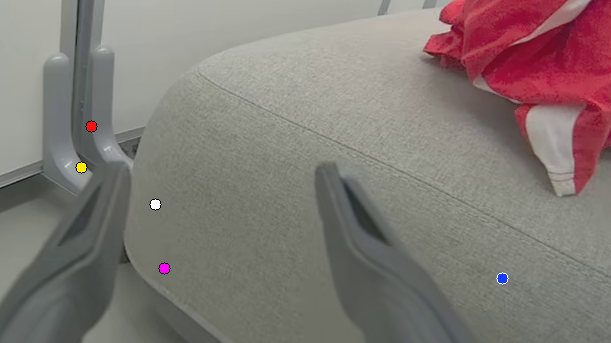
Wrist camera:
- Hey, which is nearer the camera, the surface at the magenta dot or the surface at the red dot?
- The surface at the magenta dot
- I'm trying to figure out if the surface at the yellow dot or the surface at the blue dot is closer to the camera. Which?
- The surface at the blue dot
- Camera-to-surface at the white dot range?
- 465 millimeters
